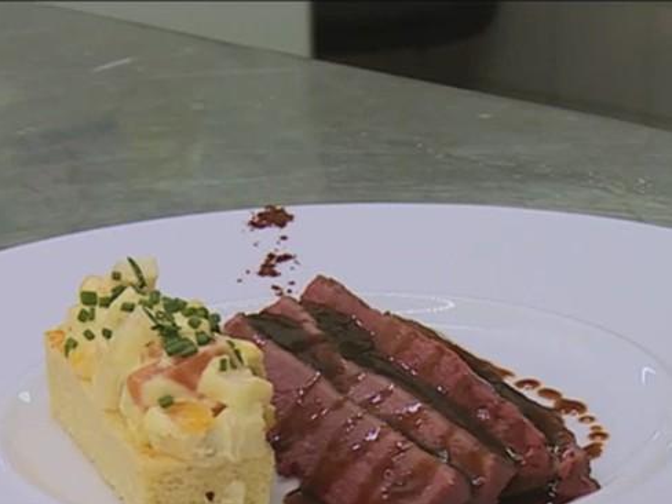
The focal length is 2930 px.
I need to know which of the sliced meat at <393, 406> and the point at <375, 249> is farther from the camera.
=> The point at <375, 249>.
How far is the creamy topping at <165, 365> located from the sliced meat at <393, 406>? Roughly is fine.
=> 0.07 m.
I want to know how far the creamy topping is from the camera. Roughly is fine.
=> 0.80 m.
